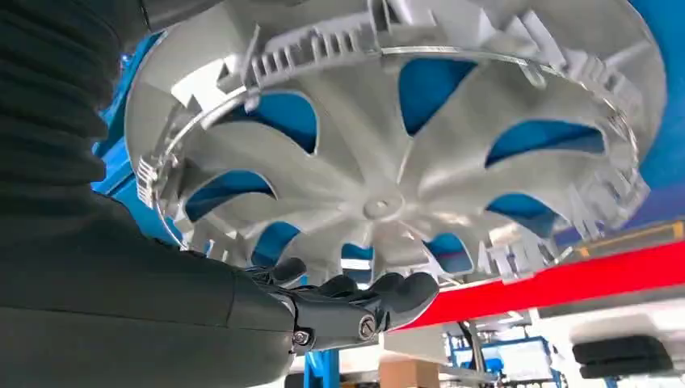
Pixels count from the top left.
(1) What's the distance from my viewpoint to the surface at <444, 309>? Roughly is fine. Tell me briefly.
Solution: The range from the camera to the surface at <444, 309> is 50cm.
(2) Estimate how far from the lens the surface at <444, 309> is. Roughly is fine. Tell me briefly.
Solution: From the lens, the surface at <444, 309> is about 50cm away.
